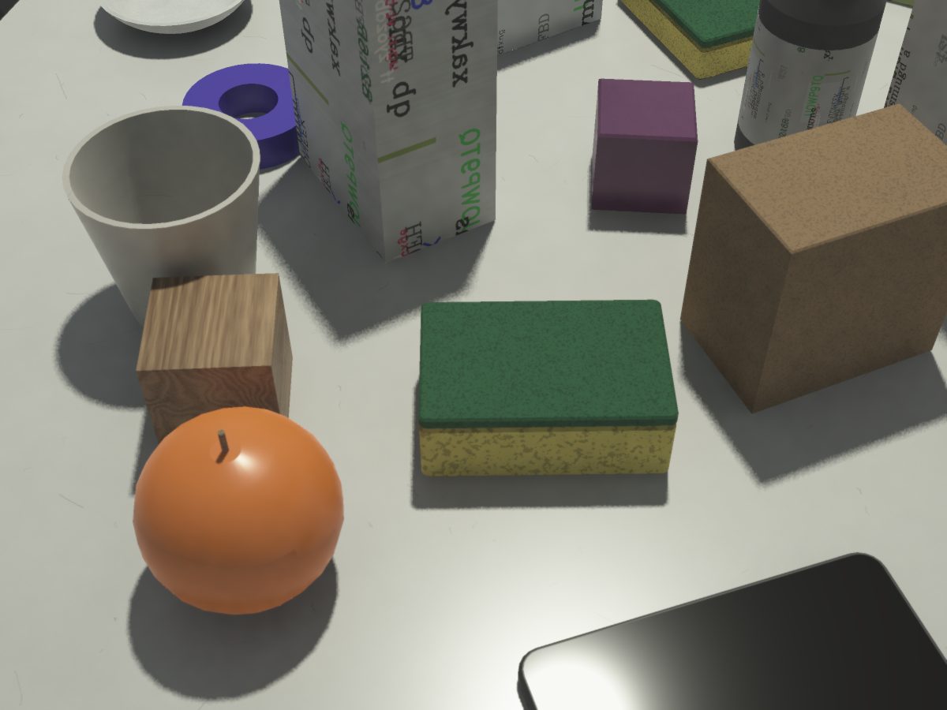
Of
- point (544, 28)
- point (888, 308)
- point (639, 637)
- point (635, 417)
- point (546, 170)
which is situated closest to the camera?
point (639, 637)

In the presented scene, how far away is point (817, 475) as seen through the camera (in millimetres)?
517

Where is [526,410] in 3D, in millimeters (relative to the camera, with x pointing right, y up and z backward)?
(21, -22, -492)

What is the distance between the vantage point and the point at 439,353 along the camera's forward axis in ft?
1.683

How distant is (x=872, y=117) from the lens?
1.725ft

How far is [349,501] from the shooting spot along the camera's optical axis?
20.04 inches

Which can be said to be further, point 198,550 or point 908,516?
point 908,516

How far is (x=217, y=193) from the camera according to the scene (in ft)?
1.916

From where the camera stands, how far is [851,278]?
497mm

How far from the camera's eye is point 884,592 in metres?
0.469

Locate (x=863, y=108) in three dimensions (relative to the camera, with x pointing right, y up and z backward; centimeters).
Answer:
(21.8, 13.7, -68.9)

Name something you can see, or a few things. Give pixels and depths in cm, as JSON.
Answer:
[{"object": "sponge", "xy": [545, 388], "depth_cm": 49.9}, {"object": "cube", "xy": [644, 146], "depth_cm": 59.9}]

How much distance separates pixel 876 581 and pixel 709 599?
65mm

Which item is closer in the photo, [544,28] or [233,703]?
[233,703]

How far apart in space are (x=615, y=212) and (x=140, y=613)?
0.307 metres

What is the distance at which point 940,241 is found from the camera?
50.4 centimetres

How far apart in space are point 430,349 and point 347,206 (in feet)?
0.455

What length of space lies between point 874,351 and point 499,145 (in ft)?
0.766
